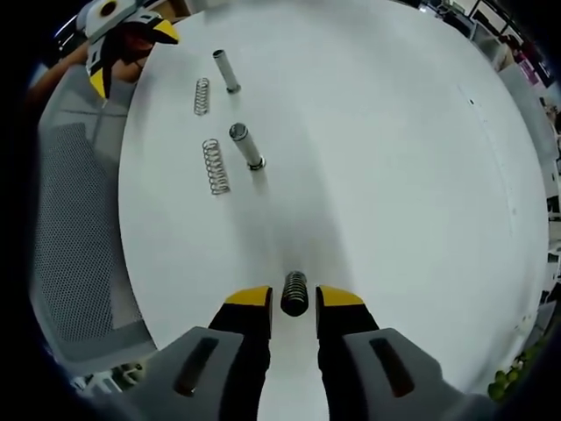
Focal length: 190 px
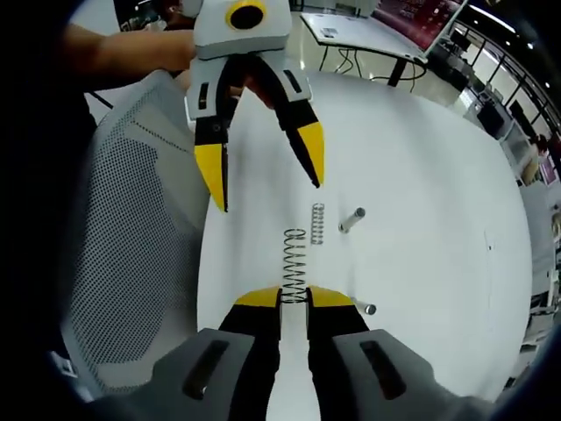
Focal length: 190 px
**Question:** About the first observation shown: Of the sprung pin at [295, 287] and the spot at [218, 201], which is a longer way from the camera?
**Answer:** the spot at [218, 201]

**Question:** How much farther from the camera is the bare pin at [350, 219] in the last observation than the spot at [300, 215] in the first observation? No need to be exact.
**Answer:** 2 inches

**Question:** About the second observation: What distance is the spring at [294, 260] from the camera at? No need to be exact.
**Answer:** 9 inches

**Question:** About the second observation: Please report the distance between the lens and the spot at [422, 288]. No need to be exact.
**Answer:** 8 inches

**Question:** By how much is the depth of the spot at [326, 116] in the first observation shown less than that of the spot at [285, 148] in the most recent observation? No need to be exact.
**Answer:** 5 inches

